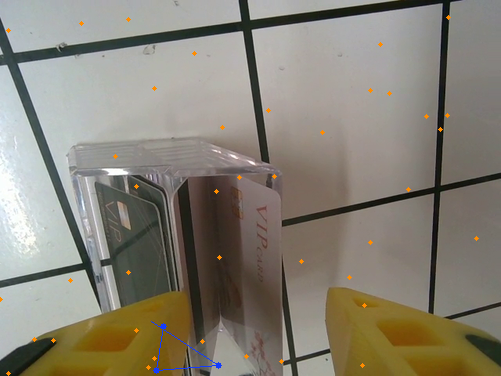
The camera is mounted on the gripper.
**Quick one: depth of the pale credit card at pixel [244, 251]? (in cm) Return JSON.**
{"value_cm": 11.8}

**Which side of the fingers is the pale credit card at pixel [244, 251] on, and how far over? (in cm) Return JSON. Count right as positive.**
{"right_cm": -0.4}

